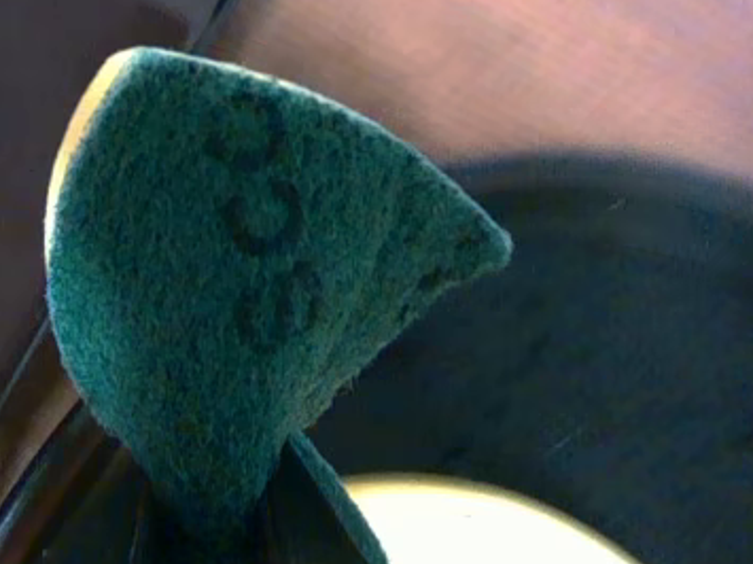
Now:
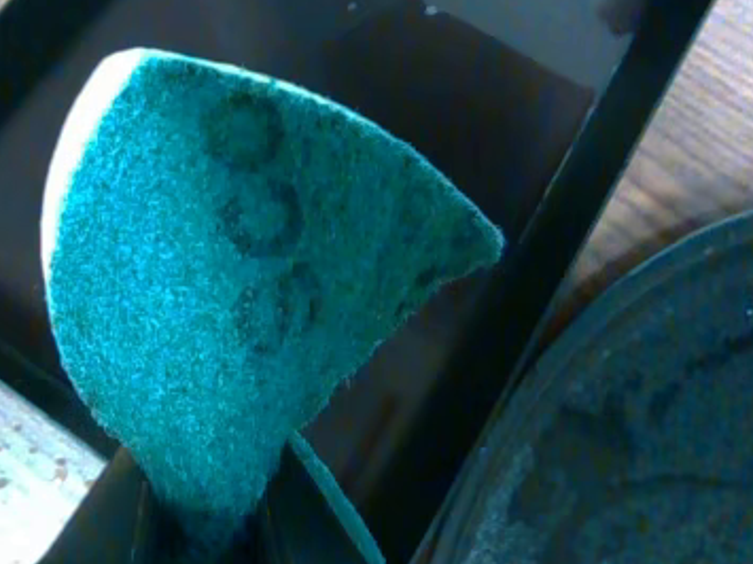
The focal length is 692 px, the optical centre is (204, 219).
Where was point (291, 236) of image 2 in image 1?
moved
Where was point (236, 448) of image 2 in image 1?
moved
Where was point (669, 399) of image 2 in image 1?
hidden
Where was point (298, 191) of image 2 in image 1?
moved
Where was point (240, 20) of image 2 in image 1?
out of view
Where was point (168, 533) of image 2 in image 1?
on the gripper
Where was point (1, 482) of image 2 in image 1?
out of view
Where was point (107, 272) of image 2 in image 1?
moved
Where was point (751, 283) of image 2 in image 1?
hidden
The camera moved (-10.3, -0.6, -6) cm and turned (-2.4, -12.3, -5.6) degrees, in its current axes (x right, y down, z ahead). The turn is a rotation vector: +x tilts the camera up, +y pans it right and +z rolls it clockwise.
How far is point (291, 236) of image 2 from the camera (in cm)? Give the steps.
Match in image 1: it moved, so can't triangulate
Depth ≈ 7.3 cm
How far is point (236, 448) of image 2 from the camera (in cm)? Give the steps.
Match in image 1: it moved, so can't triangulate
Depth ≈ 7.3 cm
